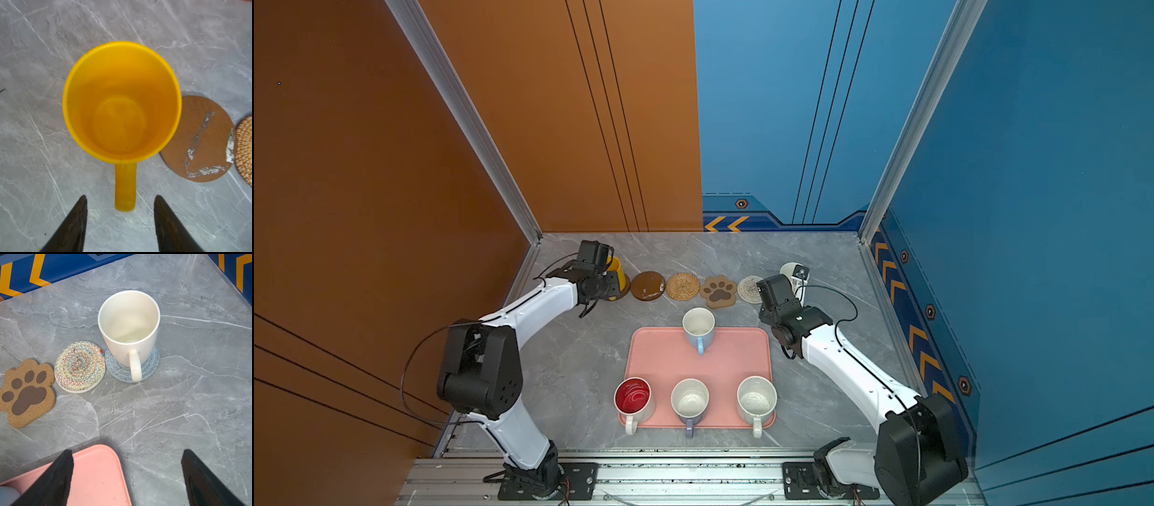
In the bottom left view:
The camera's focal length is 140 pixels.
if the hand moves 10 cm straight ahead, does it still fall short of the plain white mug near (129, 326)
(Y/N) Y
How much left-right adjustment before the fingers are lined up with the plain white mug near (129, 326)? It comes to 0.3 cm right.
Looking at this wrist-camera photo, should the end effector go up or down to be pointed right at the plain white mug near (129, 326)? Up from the camera's view.
